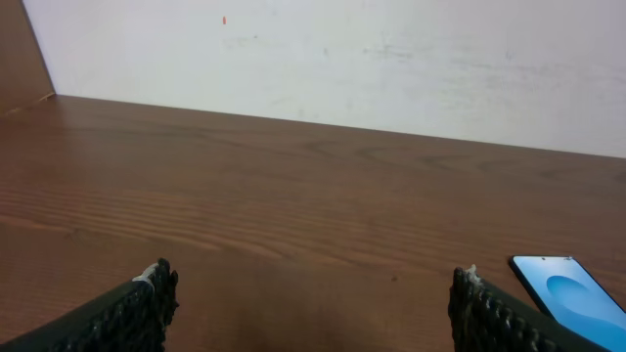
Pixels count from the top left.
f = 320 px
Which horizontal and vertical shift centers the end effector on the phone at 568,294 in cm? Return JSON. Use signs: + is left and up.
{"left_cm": -24.3, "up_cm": -16.3}
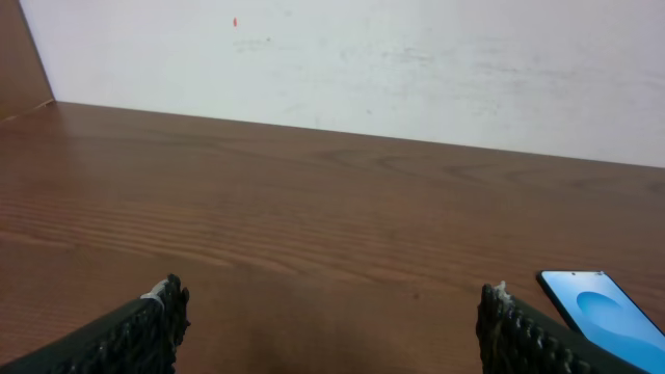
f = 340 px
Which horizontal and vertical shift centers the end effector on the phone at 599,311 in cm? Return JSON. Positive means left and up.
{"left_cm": -24.1, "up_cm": -16.3}
